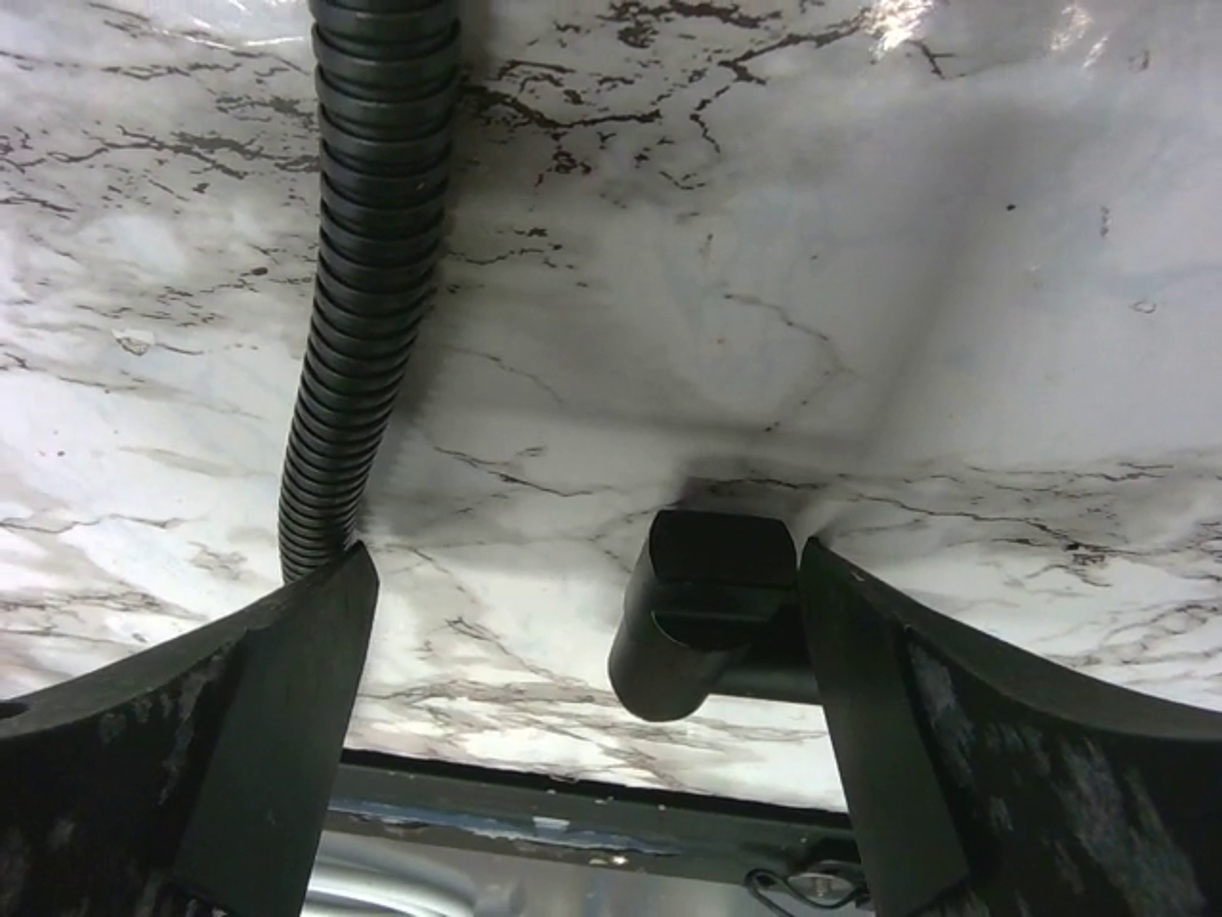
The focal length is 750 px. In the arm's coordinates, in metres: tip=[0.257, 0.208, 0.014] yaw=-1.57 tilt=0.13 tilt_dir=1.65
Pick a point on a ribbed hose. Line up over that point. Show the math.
Ribbed hose: at (388, 52)
Spot straight below the gripper: (588, 542)
Gap right in the image: about -0.015 m
Gap up in the image: about 0.098 m
Image right, in the arm's axes = (cos(yaw), sin(yaw)) = (cos(-1.57), sin(-1.57)) = (0.001, -1.000)
Image up, in the arm's axes = (-sin(yaw), cos(yaw)) = (1.000, 0.001)
Move = gap right * image right + gap up * image up = -0.015 * (0.001, -1.000) + 0.098 * (1.000, 0.001) = (0.098, 0.015) m
New position = tip + move = (0.257, 0.208) + (0.098, 0.015) = (0.355, 0.223) m
Distance to move = sqrt(0.098^2 + 0.015^2) = 0.099 m
Lined up already (within 0.02 m)? 0.099 >= 0.02, so no
